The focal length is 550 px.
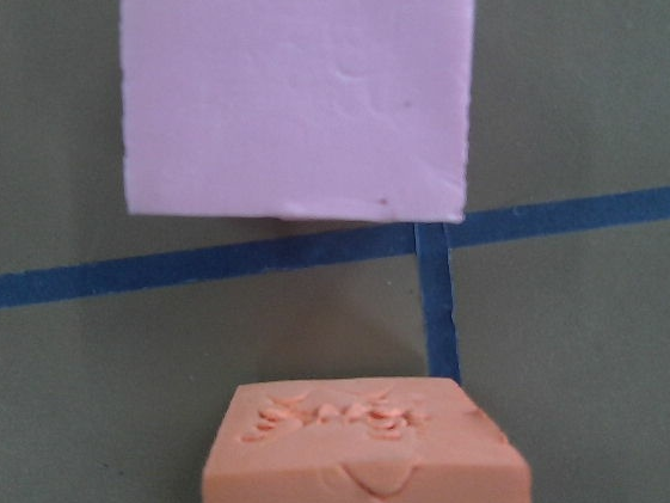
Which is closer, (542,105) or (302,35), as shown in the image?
(302,35)

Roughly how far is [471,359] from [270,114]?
0.351ft

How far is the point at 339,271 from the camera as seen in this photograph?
16.3cm

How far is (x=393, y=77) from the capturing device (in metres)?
0.099

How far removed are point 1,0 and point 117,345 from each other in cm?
9.9

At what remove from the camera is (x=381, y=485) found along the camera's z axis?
0.105 meters

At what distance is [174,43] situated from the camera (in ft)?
0.310

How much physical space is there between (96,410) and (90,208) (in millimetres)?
60

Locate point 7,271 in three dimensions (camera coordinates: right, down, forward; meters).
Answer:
(-0.093, 0.006, 0.154)

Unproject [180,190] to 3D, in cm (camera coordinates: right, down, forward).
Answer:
(-2.8, -1.1, 9.9)

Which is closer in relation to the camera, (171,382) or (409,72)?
(409,72)

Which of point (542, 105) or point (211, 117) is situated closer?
point (211, 117)

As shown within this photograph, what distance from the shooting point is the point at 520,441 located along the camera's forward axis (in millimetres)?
176

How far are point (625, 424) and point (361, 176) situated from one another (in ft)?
0.446

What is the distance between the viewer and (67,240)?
0.154 m

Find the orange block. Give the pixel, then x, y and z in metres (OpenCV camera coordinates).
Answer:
[364, 465], at (0.006, 0.040, 0.105)

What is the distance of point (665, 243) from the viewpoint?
172mm

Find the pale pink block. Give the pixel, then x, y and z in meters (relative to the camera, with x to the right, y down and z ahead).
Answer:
(293, 84), at (-0.007, -0.030, 0.098)

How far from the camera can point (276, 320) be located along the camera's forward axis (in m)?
0.164
